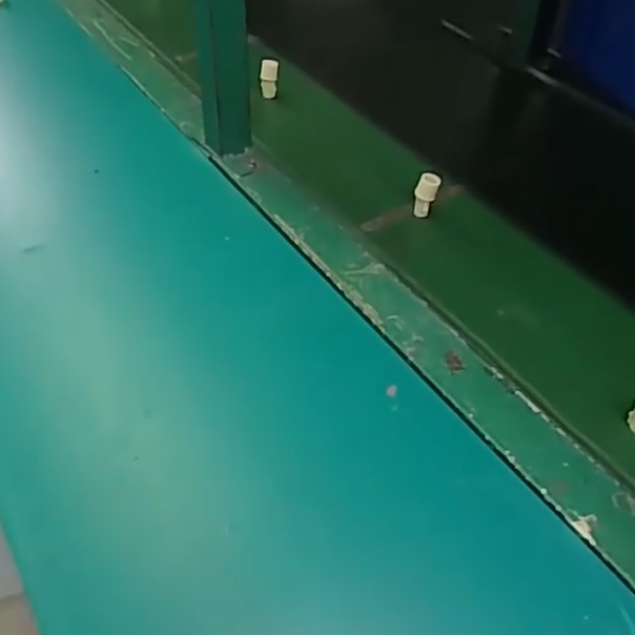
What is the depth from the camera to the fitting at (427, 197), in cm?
64.9
